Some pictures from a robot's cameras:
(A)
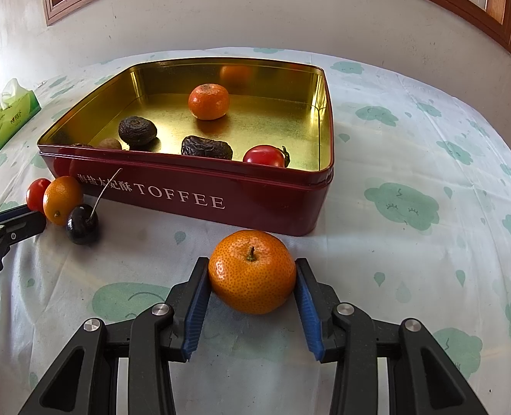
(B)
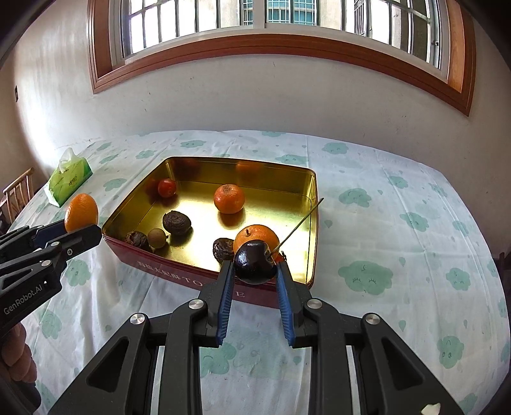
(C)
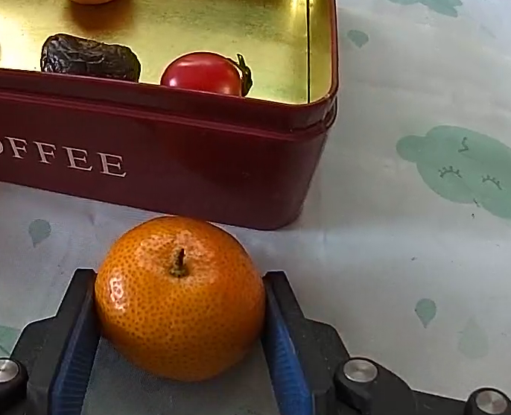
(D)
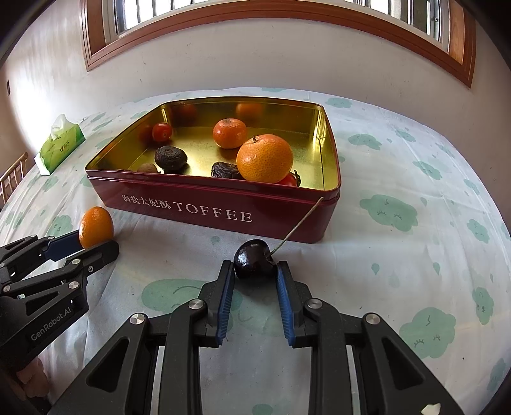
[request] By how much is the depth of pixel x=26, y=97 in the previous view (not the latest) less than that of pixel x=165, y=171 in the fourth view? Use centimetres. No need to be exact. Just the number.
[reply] 9
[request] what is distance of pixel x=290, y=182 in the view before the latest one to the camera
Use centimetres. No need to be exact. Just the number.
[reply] 13
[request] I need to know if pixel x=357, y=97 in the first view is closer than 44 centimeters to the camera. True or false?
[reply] true
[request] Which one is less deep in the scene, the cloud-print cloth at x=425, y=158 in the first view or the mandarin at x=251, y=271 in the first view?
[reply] mandarin
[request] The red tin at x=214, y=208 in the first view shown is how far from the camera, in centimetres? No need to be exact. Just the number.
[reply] 14
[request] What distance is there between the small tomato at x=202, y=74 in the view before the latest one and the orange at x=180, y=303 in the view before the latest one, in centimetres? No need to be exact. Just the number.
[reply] 8
